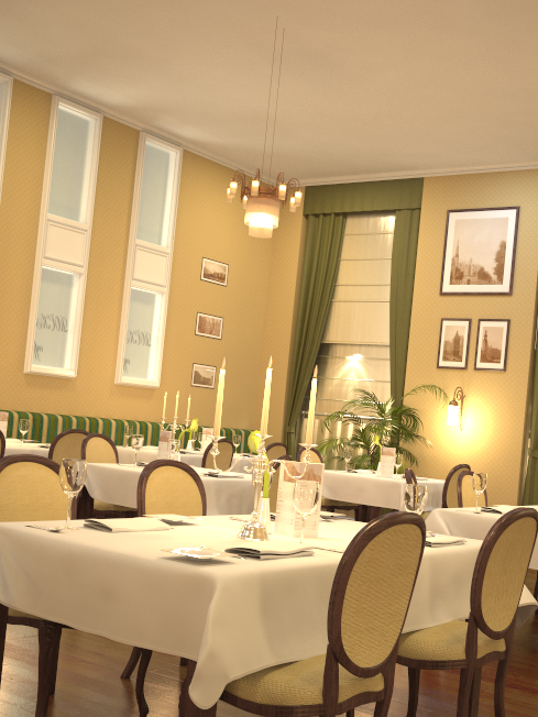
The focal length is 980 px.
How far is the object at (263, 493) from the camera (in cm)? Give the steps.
Opposite edges: (266, 476), (266, 524)
Actual size ≈ 20.0 cm
Size in the image = 524 - 476 = 48 px
Depth = focal length × actual size / size in the image = 980 × 20.0 / 48 = 408.3 cm
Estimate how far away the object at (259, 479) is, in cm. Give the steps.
Opposite edges: (260, 433), (257, 539)
Actual size ≈ 39.4 cm
Size in the image = √((260 - 257)² + (539 - 433)²) = 106 px
Depth = focal length × actual size / size in the image = 980 × 39.4 / 106 = 364.3 cm
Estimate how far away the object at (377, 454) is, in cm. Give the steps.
Opposite edges: (377, 435), (376, 474)
Actual size ≈ 36.4 cm
Size in the image = √((377 - 376)² + (474 - 435)²) = 39 px
Depth = focal length × actual size / size in the image = 980 × 36.4 / 39 = 914.7 cm
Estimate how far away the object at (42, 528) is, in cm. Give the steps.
Opposite edges: (26, 525), (62, 530)
Actual size ≈ 11.6 cm
Size in the image = √((62 - 26)² + (530 - 525)²) = 36 px
Depth = focal length × actual size / size in the image = 980 × 11.6 / 36 = 315.8 cm
